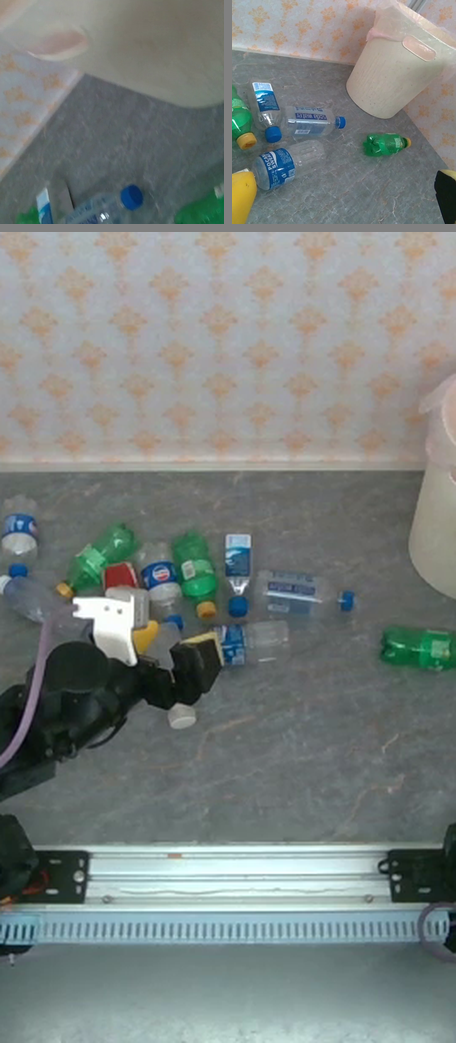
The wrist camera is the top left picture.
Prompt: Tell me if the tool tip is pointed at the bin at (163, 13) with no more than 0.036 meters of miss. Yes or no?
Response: No

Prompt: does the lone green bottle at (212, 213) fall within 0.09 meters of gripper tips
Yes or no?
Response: No

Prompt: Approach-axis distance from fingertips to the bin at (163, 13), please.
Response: 4.0 inches

